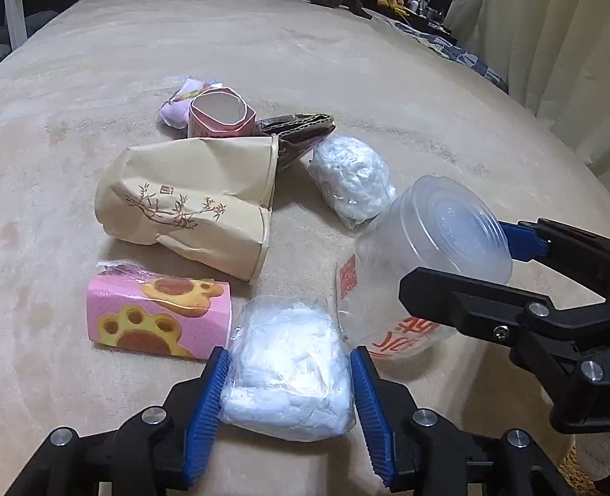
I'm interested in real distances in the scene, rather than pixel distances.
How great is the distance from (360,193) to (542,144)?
2.197 feet

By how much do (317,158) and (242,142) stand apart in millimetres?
57

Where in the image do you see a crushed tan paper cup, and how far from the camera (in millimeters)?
[191,201], 133 millimeters

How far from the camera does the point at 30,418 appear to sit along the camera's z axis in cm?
8.5

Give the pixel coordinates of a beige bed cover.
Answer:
(1, 265)

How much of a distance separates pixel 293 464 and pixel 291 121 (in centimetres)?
17.3

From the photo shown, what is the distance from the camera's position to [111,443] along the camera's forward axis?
6.0cm

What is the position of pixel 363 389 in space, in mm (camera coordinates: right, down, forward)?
(18, 43, 92)

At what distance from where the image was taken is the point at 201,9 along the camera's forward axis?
0.575 metres

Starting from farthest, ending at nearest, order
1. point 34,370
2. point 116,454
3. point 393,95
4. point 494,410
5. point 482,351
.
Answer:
point 393,95
point 482,351
point 494,410
point 34,370
point 116,454

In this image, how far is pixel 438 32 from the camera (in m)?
1.508

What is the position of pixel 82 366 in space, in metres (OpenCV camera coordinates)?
(-0.095, 0.048, 0.108)

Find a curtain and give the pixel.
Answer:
(579, 29)

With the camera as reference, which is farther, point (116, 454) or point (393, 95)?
point (393, 95)

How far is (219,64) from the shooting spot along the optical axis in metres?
0.316

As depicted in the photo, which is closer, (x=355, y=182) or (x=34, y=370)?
(x=34, y=370)

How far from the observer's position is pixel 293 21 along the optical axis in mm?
599

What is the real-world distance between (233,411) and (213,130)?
122 mm

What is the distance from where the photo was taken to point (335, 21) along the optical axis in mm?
687

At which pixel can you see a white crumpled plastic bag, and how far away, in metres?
[291, 375], 0.096 metres

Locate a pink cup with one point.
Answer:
(219, 114)

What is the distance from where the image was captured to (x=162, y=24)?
0.436 m

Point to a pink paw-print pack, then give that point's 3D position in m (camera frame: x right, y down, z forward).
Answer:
[159,318], at (-0.056, 0.027, 0.115)
